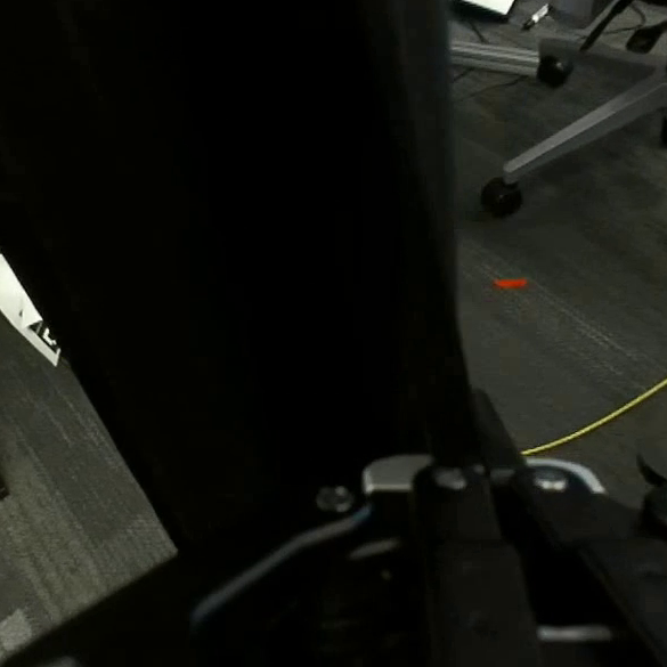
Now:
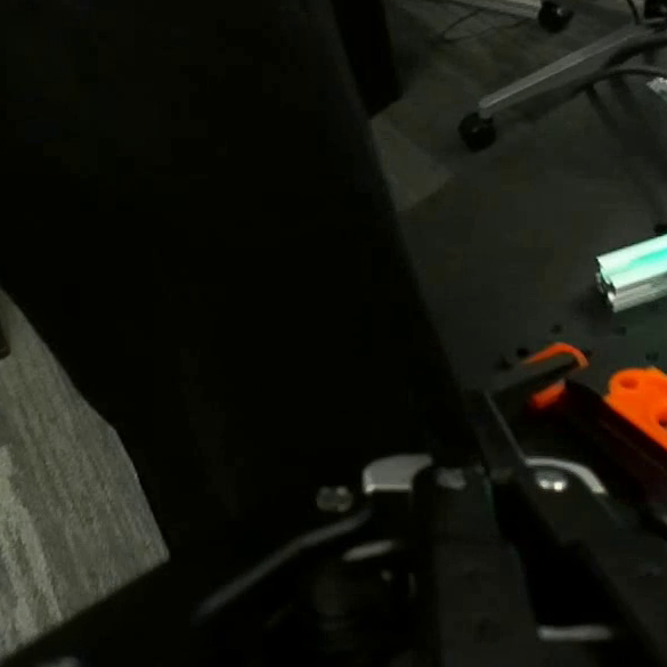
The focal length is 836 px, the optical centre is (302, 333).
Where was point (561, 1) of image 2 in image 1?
[562, 55]
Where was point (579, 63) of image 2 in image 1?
[605, 119]
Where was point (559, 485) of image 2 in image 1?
on the gripper
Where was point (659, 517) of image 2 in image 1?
on the gripper
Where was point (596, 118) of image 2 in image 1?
out of view
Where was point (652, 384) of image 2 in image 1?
out of view
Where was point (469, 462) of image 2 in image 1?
on the gripper
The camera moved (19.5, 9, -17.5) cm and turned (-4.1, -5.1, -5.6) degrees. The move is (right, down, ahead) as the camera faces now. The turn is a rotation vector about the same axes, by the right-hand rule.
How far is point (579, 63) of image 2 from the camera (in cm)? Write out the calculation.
Same point in image 1: (605, 119)
Lens distortion: small
With the camera's turn undone = (605, 119) rotated by (4.1, 5.1, 5.6) degrees = (723, 81)
Shift in x = 723 - 579 = 144 px
Pixels from centre = 723 - 302 = 421 px
Depth = (focal length * move right - pixels from centre * move ahead) / shift = (836 * 19.5 - 421 * (-17.5)) / 144 = (16302 - (-7367.5)) / 144 = 23669.5 / 144 = 164.4 cm
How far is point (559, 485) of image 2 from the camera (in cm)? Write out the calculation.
Same point in image 1: it moves with the camera, so can't triangulate
Estimated depth ~ 12.8 cm
